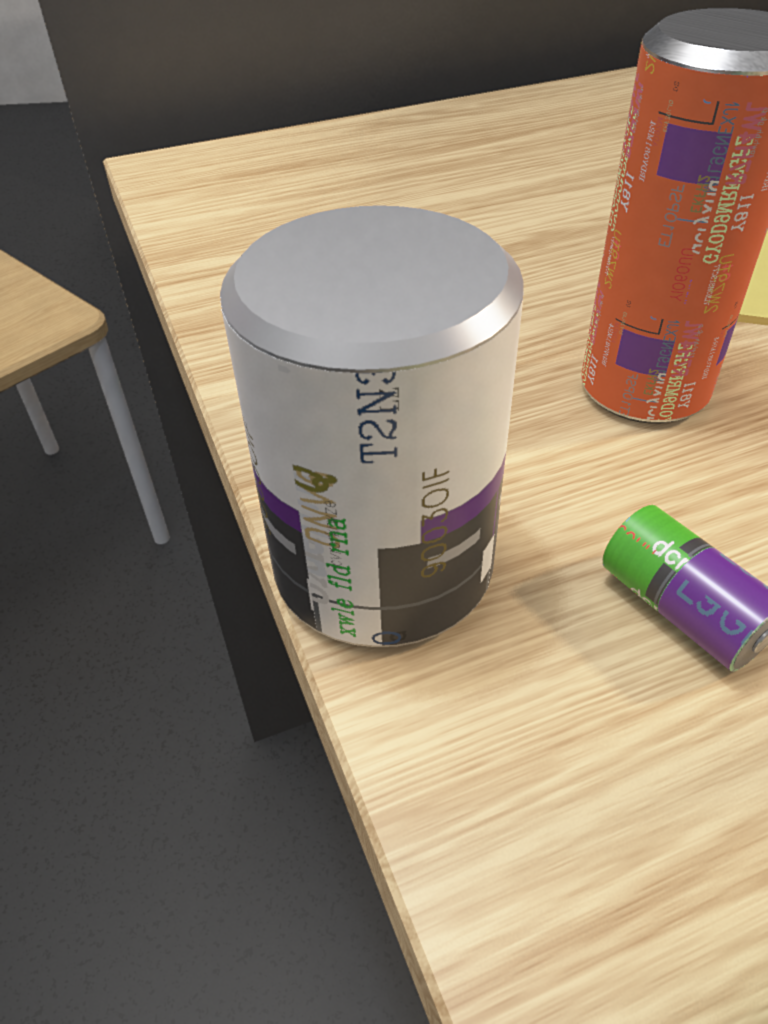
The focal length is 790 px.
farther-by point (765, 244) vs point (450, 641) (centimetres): 16
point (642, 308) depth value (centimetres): 28
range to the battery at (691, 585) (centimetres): 23
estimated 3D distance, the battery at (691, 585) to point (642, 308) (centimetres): 11
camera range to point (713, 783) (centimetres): 21
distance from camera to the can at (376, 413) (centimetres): 18
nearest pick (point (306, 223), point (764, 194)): point (306, 223)
